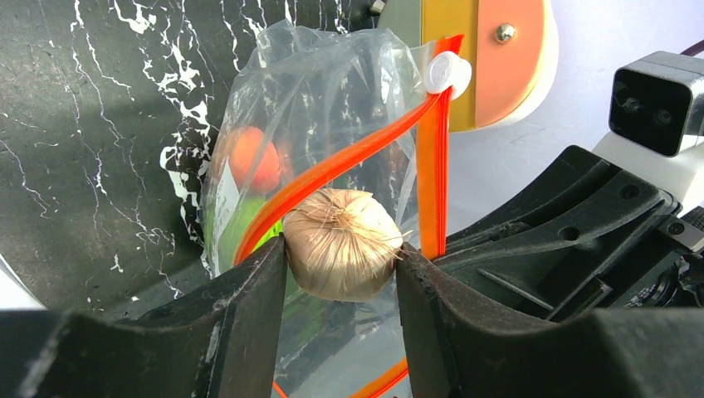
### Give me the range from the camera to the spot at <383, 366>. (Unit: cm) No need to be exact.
70

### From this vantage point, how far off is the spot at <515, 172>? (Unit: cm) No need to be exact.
69

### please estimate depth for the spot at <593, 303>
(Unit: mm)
181

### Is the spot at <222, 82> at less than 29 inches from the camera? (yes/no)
yes

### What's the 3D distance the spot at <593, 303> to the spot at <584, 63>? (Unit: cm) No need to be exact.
56

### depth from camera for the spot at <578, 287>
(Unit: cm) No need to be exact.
18

